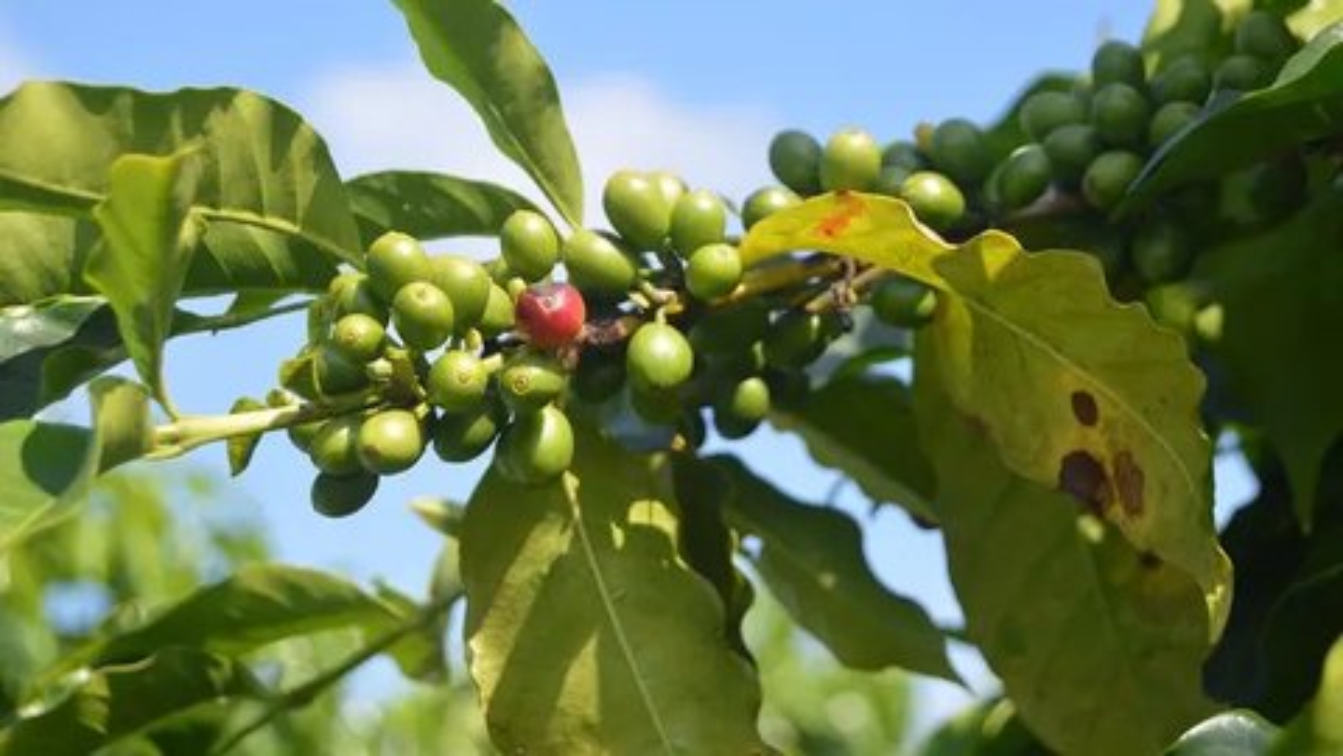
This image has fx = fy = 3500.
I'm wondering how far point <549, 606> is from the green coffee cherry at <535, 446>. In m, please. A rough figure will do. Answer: 0.04m
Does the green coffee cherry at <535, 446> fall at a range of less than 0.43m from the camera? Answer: nope
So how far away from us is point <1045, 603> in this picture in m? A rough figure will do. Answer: 0.70m
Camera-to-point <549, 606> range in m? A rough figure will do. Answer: 0.65m
